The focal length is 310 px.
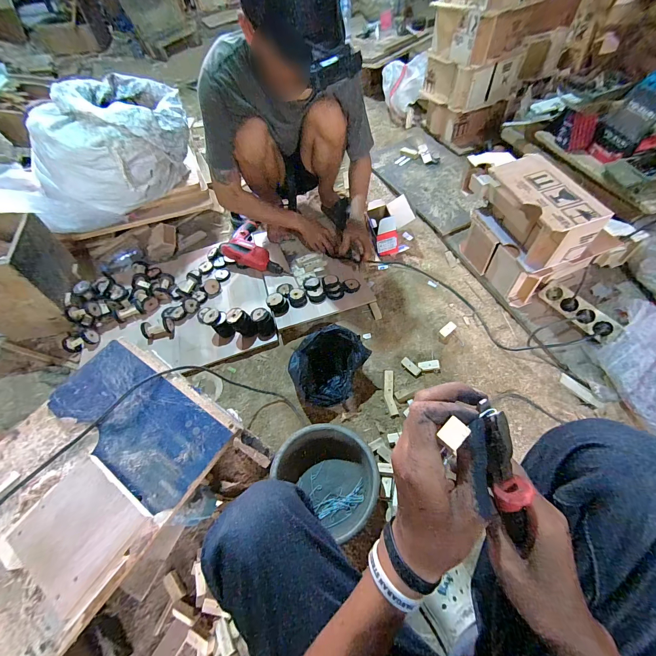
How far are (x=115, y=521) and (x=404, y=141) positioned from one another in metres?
1.525

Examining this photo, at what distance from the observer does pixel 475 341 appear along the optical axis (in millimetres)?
806

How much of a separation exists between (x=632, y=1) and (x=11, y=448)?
2.097 metres

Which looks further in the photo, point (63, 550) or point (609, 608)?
point (63, 550)

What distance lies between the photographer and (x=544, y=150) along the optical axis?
3.360ft

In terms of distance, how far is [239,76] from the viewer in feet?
2.316

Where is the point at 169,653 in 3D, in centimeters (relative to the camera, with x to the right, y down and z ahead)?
(-28.3, 58.1, 54.8)

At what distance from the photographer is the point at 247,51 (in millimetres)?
684

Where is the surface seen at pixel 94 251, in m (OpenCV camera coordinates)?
(-0.858, -0.281, 1.125)

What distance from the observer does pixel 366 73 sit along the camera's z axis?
61.80 inches

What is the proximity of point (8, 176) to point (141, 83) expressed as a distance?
22.08 inches

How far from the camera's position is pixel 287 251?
41.00 inches

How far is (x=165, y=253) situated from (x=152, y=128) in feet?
1.296

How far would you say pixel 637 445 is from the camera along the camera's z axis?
27.9cm

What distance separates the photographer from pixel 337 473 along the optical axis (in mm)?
681

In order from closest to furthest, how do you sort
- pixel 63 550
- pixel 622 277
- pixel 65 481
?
pixel 63 550, pixel 65 481, pixel 622 277

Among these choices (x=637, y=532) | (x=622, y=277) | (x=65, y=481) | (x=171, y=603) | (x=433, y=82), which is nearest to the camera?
(x=637, y=532)

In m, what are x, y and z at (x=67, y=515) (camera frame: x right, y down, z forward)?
(-0.369, 0.266, 0.435)

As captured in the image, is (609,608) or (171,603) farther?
(171,603)

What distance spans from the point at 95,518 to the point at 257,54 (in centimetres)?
93.4

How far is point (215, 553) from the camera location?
1.134ft

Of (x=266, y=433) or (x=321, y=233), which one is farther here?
(x=321, y=233)

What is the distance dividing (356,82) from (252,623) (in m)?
1.044
